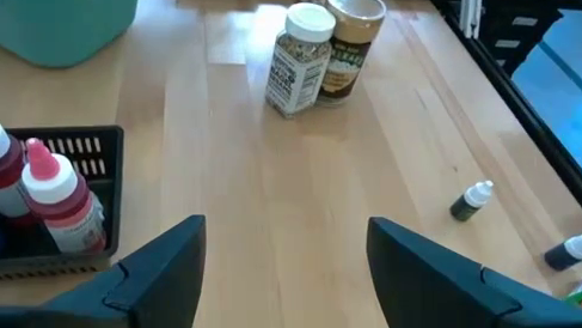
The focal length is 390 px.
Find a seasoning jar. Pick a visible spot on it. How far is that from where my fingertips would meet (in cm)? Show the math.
Where the fingertips would meet: pixel (285, 233), depth ≈ 11.0 cm
Seasoning jar: pixel (302, 47), depth ≈ 35.2 cm
Forward = object depth − fingertip depth = 35.2 − 11.0 = 24.2 cm
Right of the fingertips ≈ 3.8 cm
Down from the fingertips ≈ -12.7 cm
Straight-line distance = √(forward² + right² + down²) = √(24.2² + 3.8² + (-12.7)²) = 27.6 cm
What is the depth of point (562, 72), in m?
2.116
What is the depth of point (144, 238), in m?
0.311
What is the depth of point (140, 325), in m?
0.060
